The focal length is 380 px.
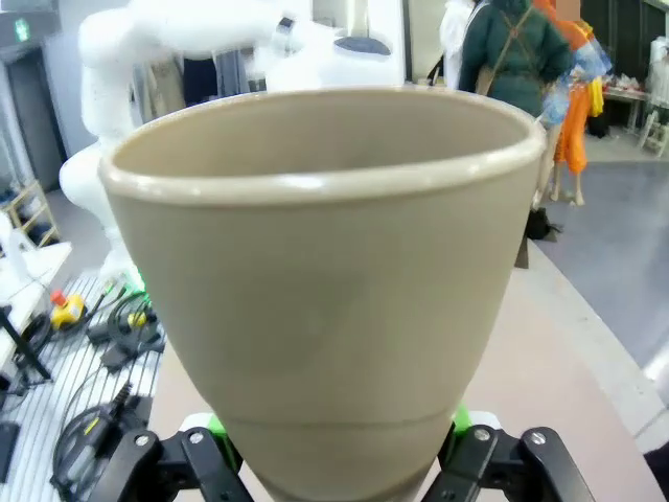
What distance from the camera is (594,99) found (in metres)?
2.000

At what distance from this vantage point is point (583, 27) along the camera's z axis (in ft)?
4.677

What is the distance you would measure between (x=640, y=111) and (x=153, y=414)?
19.193ft

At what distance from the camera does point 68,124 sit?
10.188 ft

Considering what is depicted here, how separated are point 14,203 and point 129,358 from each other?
9.277 ft

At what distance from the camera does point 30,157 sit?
338.2 centimetres

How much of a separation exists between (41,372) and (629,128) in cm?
625.8

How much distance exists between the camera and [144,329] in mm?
754

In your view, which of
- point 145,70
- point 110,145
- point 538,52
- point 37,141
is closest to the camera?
point 110,145

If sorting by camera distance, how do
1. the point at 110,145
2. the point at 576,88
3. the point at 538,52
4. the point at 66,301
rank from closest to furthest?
the point at 110,145 < the point at 66,301 < the point at 538,52 < the point at 576,88

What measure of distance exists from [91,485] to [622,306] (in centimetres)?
226.2

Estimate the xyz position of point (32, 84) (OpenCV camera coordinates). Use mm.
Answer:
(-3640, -2177, 3088)

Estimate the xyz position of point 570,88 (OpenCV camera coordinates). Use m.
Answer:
(1.311, -0.994, 1.674)

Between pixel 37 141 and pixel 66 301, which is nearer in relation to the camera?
pixel 66 301

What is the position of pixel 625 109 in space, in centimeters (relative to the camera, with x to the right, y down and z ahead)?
(396.7, -214.5, 378.2)

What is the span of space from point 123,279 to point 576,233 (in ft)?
8.341

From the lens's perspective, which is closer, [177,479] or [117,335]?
[177,479]

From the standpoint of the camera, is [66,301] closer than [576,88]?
Yes

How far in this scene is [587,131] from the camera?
3799mm

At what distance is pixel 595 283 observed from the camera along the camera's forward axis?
1785 mm

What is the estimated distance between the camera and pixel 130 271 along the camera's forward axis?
0.825m

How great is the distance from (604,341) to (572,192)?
5.046ft

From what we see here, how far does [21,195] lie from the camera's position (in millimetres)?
2368
